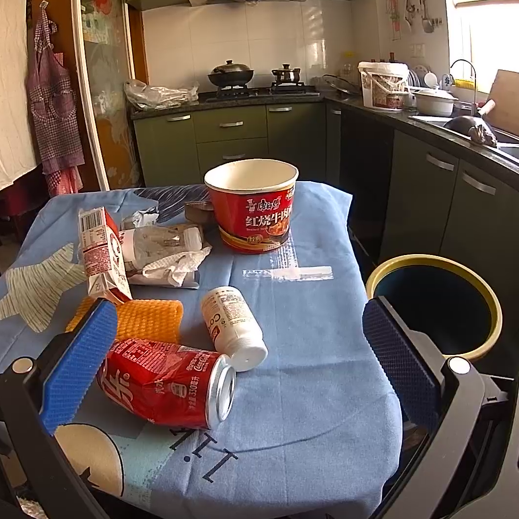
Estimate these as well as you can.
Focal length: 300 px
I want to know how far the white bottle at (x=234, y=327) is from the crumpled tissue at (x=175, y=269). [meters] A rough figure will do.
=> ~0.12 m.
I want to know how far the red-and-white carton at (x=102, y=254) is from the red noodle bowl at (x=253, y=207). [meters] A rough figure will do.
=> ~0.20 m.
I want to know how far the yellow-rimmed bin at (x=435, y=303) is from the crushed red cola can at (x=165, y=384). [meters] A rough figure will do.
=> ~0.48 m.
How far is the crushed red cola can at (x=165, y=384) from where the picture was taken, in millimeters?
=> ~189 mm.
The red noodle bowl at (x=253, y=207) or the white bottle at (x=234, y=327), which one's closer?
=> The white bottle.
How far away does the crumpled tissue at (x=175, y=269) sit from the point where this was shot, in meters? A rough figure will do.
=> ~0.35 m.
